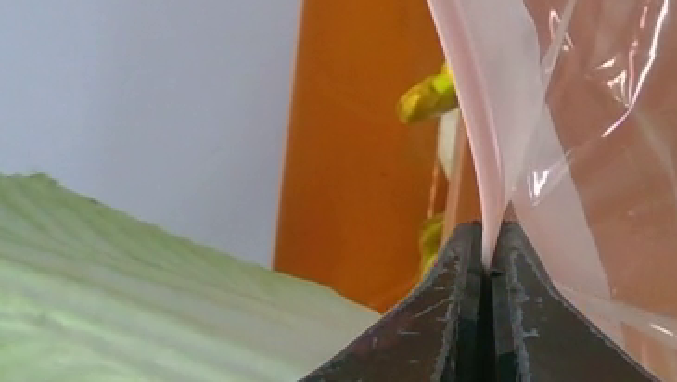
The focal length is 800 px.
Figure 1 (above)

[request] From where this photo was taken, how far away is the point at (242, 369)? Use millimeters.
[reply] 144
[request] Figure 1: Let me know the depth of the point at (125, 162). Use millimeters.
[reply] 756
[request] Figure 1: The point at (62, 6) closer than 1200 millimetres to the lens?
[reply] yes
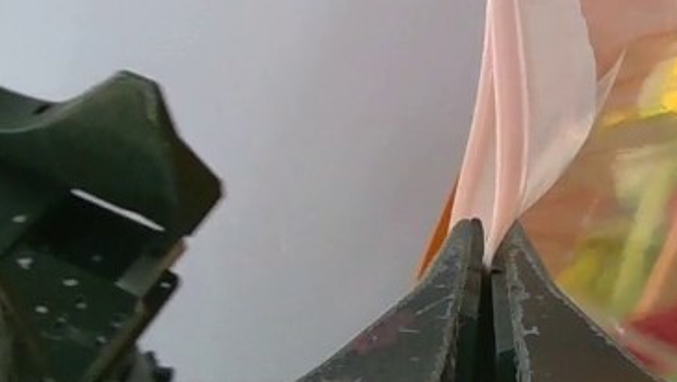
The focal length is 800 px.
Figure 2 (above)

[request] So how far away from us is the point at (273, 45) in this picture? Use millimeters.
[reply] 735
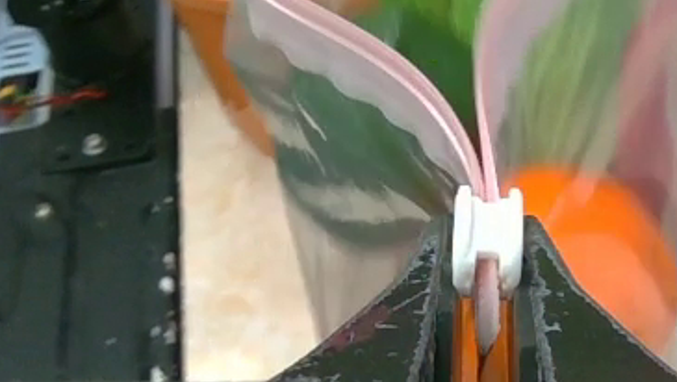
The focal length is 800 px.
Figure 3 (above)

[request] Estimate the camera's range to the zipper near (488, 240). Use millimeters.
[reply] 119
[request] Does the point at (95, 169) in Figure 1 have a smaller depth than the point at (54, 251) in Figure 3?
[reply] no
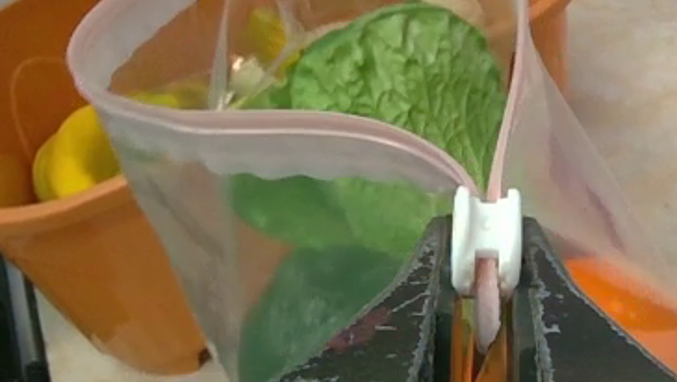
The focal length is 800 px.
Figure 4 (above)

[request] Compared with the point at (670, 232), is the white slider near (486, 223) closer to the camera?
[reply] yes
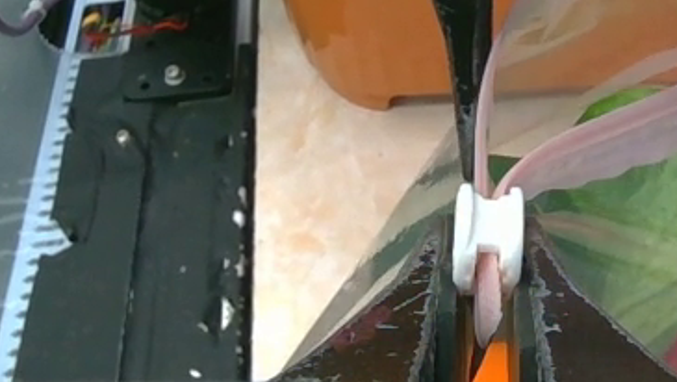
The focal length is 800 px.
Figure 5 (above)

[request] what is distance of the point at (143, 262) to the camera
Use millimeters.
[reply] 495
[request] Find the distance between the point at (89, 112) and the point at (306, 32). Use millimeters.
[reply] 164
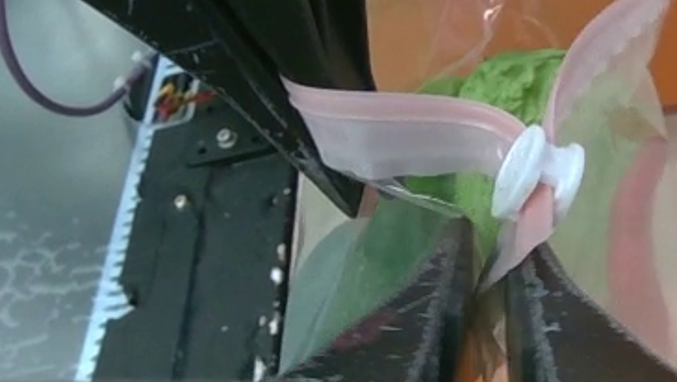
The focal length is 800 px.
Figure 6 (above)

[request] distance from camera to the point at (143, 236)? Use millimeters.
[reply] 578
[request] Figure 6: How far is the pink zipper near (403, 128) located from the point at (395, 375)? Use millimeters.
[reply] 70
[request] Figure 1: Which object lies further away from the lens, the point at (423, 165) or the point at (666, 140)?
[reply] point at (423, 165)
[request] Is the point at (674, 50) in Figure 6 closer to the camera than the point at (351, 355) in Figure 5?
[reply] no
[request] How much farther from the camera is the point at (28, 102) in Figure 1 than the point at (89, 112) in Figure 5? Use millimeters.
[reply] 164
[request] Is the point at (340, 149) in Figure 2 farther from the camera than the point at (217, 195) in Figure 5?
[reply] yes
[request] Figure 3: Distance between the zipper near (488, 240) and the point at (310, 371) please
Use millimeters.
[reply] 44
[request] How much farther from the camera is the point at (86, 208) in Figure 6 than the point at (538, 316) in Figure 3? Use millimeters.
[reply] 523
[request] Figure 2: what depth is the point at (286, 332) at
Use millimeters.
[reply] 797
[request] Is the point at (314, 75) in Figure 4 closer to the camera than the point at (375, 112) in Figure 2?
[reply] yes
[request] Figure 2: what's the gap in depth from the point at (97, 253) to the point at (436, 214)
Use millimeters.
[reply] 478
